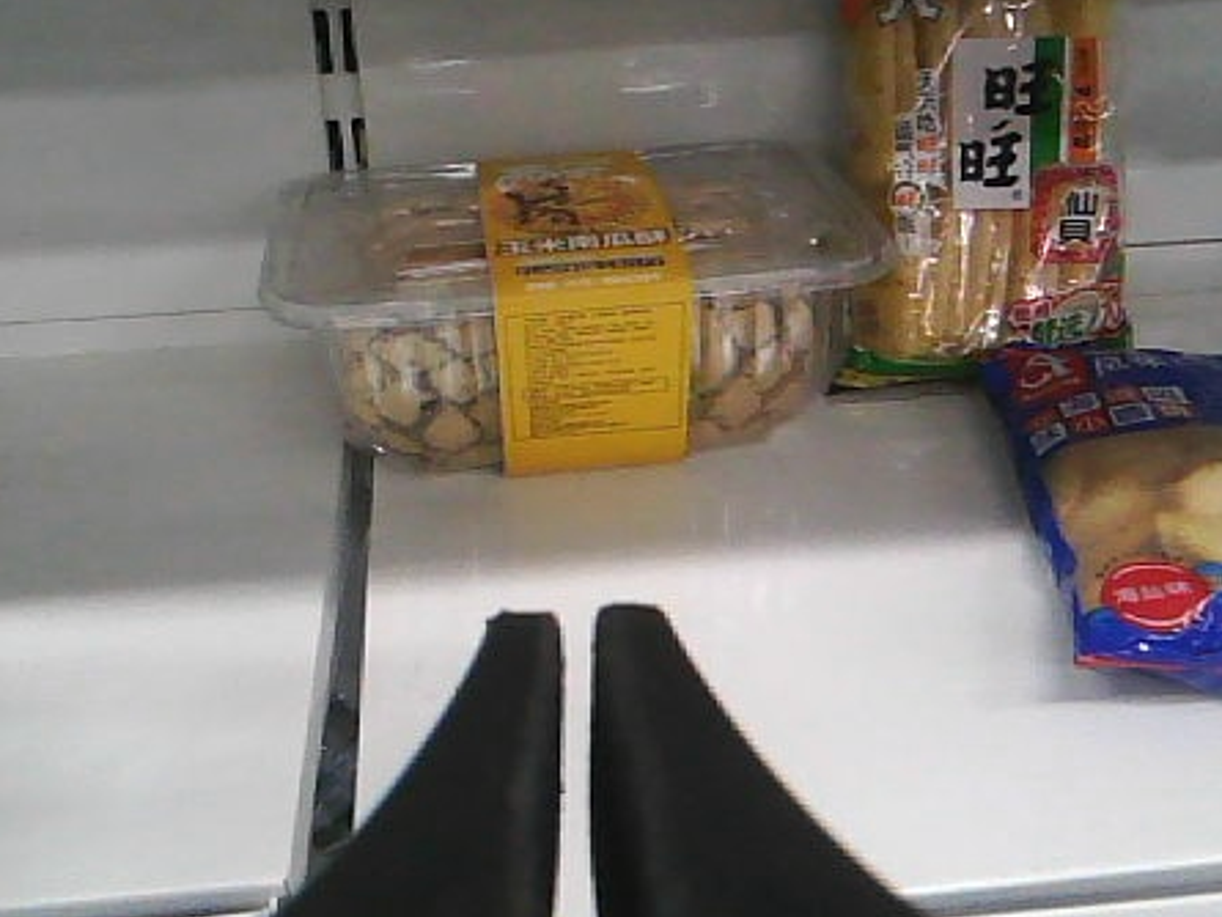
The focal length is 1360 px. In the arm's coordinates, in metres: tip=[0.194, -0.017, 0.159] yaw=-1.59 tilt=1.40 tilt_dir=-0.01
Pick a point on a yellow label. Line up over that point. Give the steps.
Yellow label: pixel (597, 297)
Spot straight below the gripper: (568, 710)
Gap right in the picture: about 0.009 m
Gap up in the picture: about 0.344 m
Picture right, in the arm's axes = (cos(yaw), sin(yaw)) = (cos(-1.59), sin(-1.59)) = (-0.019, -1.000)
Picture up, in the arm's axes = (-sin(yaw), cos(yaw)) = (1.000, -0.019)
Move = gap right * picture right + gap up * picture up = 0.009 * (-0.019, -1.000) + 0.344 * (1.000, -0.019) = (0.344, -0.016) m
Target = tip + move = (0.194, -0.017) + (0.344, -0.016) = (0.538, -0.033) m
Distance to move = sqrt(0.344^2 + (-0.016)^2) = 0.344 m
Already lined up (within 0.02 m)? 0.344 >= 0.02, so no
